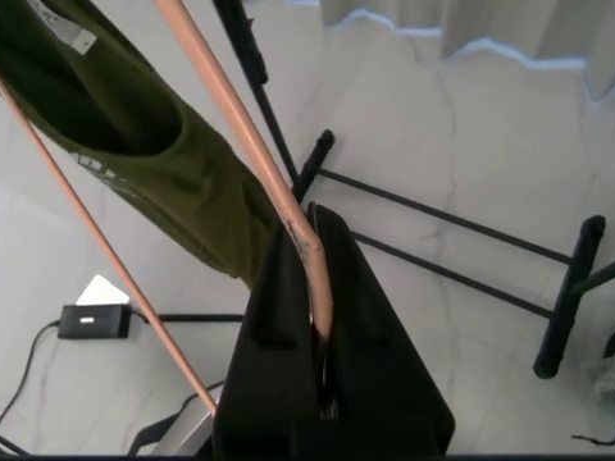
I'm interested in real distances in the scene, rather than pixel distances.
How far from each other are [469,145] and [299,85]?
575 mm

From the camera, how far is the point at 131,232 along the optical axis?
128.7 centimetres

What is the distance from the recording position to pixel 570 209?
1.102 metres

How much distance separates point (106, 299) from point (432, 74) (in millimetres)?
1216

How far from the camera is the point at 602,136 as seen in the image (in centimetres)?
115.8

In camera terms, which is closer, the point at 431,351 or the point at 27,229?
the point at 431,351

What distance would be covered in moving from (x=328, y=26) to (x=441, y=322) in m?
1.055

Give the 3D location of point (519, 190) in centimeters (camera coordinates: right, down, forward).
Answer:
(55.4, -10.6, 114.2)

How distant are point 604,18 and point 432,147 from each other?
49.6 centimetres

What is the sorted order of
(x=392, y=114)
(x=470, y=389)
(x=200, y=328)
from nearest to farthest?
(x=470, y=389), (x=200, y=328), (x=392, y=114)

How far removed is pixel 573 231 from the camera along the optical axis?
3.551ft

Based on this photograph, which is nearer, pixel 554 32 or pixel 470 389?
pixel 470 389

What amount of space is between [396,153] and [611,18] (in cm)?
58.8

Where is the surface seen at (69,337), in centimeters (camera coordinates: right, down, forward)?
(-69.8, 31.4, 115.2)

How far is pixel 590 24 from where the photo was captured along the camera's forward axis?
1121 mm

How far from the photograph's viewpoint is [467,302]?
1058 mm

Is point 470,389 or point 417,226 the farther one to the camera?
point 417,226

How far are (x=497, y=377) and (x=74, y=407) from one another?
3.633 feet

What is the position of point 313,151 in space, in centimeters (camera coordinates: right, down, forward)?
(1.3, -23.7, 125.5)

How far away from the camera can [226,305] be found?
1.156 m

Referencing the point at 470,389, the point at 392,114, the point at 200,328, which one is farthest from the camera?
the point at 392,114

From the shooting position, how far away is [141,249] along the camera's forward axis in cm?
125.9

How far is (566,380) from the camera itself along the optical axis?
966 mm
